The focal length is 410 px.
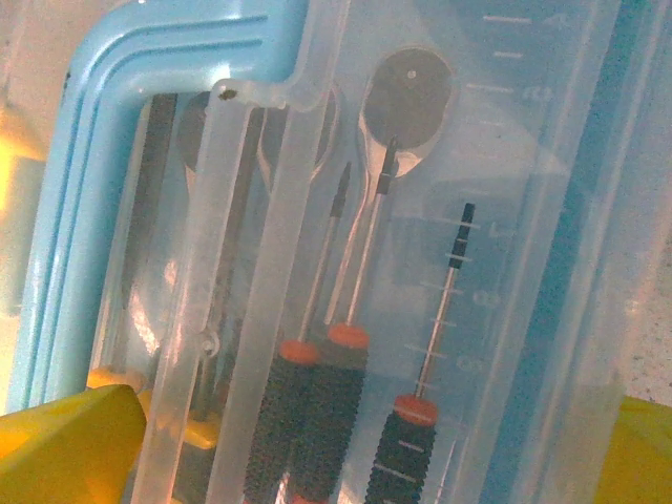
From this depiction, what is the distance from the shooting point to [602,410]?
0.077 metres

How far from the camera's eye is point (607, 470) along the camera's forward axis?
0.075 m

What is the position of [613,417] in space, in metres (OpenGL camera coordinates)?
(0.051, -0.030, -0.075)

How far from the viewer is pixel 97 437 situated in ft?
0.258

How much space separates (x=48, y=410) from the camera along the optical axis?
3.12 inches

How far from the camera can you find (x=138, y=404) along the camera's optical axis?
0.093m

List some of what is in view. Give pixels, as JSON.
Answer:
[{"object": "lid", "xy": [263, 210]}, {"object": "yellow pliers", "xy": [197, 431]}]

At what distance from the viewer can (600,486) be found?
7.6 cm

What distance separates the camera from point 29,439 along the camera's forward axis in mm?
69

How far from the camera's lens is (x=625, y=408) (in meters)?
0.076
